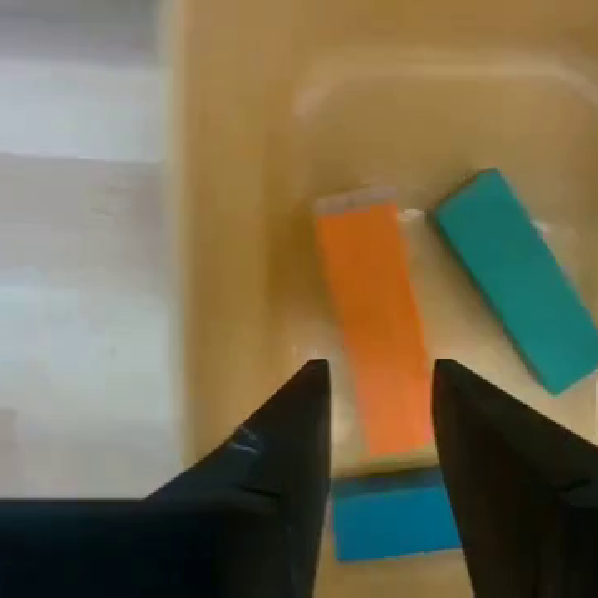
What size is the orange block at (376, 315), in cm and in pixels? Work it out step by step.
Physical span ≈ 7.5 cm
Opposite edges: (353, 208), (405, 450)
Span in pixels = sqrt((405 - 353)^2 + (450 - 208)^2) = 248 px
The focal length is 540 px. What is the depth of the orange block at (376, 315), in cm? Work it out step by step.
Depth = focal length * physical span / span in pixels = 540 * 7.5 / 248 = 16.3 cm
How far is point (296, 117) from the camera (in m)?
0.174
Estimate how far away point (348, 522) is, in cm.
17.3
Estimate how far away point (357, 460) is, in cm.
19.1
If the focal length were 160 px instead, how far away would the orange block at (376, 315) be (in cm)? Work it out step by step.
Depth = focal length * physical span / span in pixels = 160 * 7.5 / 248 = 4.8 cm
